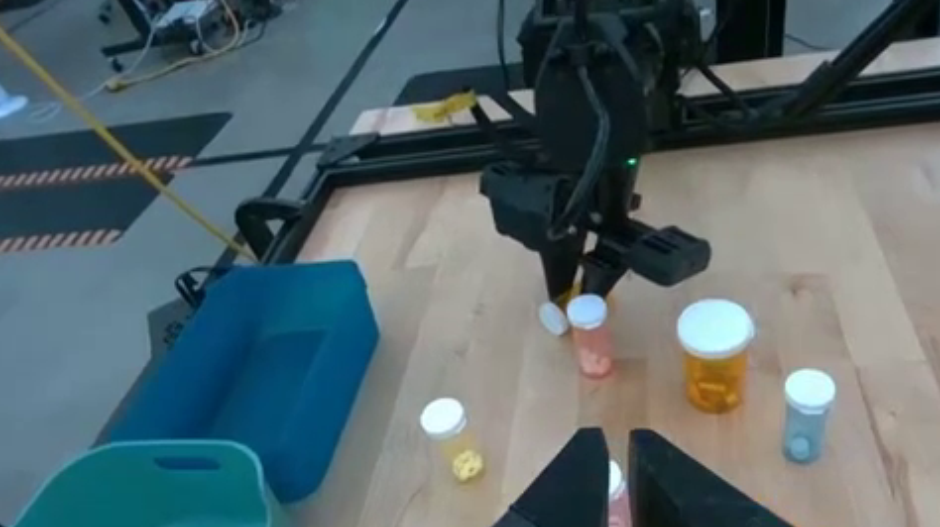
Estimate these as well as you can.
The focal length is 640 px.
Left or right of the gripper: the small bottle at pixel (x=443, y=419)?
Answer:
left
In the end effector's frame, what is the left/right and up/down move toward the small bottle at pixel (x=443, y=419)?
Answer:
left: 81 millimetres; down: 116 millimetres
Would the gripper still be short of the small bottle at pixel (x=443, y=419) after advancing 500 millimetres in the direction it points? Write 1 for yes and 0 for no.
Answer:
0
